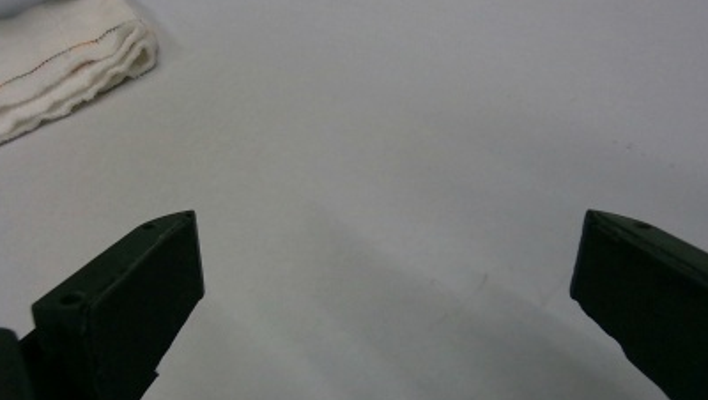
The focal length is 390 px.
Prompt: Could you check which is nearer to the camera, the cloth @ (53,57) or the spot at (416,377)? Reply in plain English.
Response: The spot at (416,377).

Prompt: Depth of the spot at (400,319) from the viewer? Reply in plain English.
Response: Close to 0.123m.

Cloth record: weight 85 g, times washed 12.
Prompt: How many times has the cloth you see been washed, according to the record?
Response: The cloth has been washed 12 times.

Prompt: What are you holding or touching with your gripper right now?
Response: Nothing, the gripper is empty.

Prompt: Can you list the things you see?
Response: A folded cloth, a pale surface, dark gripper fingers.

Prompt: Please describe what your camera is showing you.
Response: Two dark gripper fingers are open above a mostly bare, pale surface, with part of a folded off-white cloth in the top left corner.

